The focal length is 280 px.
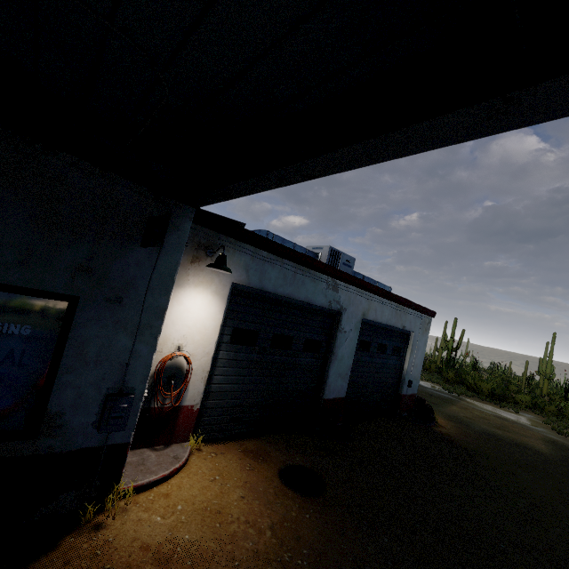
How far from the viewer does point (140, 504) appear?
12.3 feet

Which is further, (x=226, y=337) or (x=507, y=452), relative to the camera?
(x=507, y=452)

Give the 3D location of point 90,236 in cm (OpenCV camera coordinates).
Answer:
(-220, -54, 322)

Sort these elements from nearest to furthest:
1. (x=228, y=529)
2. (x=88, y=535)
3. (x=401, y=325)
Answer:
(x=88, y=535), (x=228, y=529), (x=401, y=325)

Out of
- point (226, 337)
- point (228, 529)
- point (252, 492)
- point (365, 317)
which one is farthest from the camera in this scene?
point (365, 317)

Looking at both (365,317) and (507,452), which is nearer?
(365,317)

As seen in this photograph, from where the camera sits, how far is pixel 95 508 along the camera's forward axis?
331 centimetres

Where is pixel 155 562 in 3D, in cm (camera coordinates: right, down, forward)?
(-139, 298, 305)

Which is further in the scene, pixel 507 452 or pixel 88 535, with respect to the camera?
pixel 507 452

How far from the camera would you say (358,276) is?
10.2 meters

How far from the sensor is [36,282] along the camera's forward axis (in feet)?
9.71

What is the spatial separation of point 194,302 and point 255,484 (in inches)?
128

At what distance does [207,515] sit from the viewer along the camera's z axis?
12.6 ft

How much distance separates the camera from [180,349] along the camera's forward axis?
496cm

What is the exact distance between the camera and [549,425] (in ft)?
66.5

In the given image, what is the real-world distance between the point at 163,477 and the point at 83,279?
3102 millimetres

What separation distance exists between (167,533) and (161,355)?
2348 mm

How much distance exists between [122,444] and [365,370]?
24.0 feet

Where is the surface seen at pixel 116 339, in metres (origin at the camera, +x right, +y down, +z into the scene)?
(-2.07, 0.67, 3.49)

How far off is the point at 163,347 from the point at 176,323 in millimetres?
442

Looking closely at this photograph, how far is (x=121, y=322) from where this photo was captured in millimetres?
3512

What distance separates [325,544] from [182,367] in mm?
3350

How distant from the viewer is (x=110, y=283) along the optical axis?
134 inches
